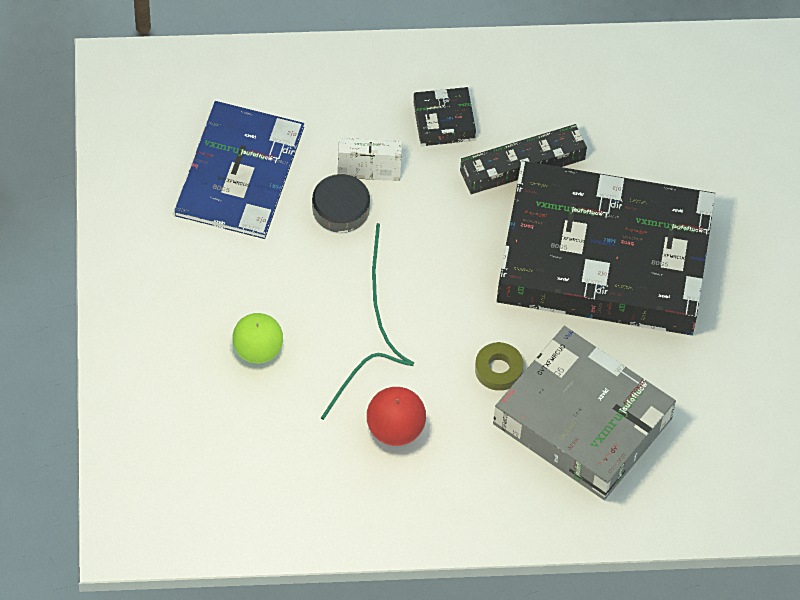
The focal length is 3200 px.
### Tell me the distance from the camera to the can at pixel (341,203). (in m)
4.68

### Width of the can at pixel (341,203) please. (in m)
0.08

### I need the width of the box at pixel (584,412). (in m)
0.20

